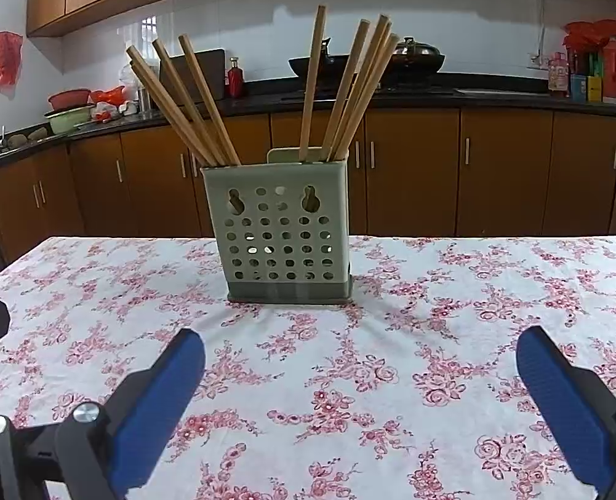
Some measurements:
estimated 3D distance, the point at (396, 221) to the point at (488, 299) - 121.6 cm.
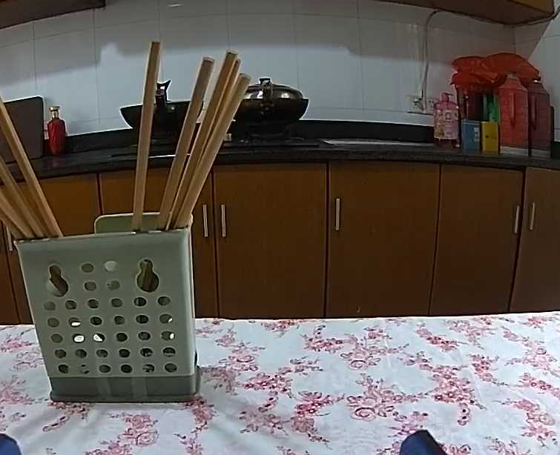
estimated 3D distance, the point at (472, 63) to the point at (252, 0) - 103.0 cm.
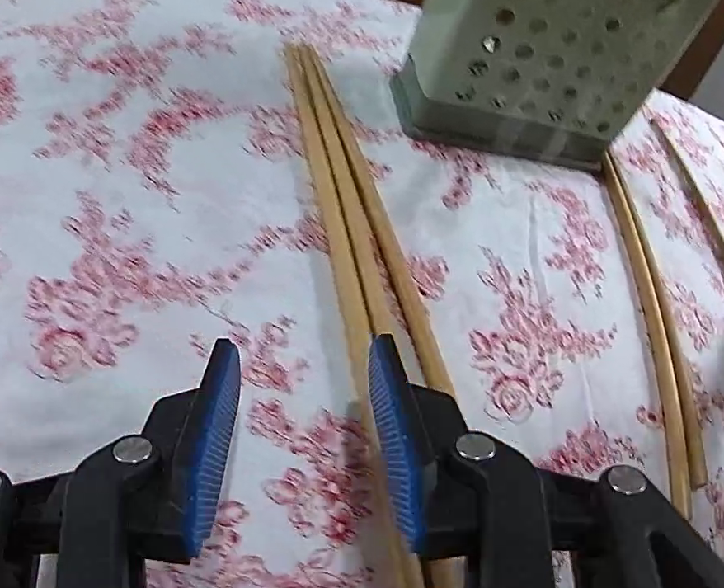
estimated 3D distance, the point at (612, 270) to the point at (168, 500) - 21.9 cm.
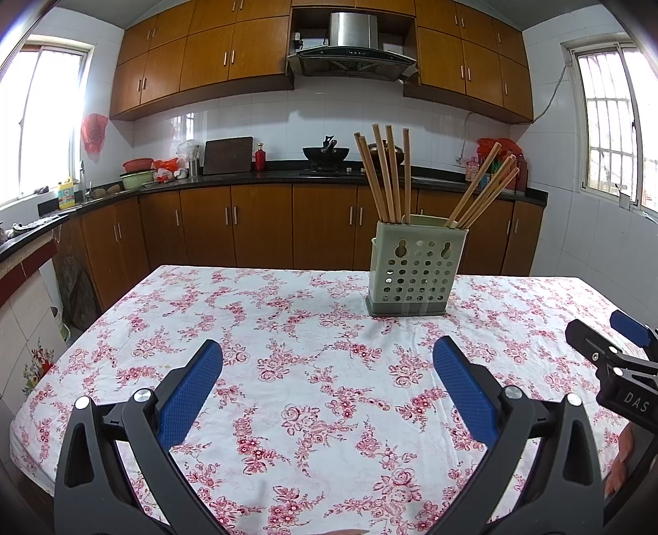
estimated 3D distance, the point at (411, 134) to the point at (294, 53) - 109.9 cm.
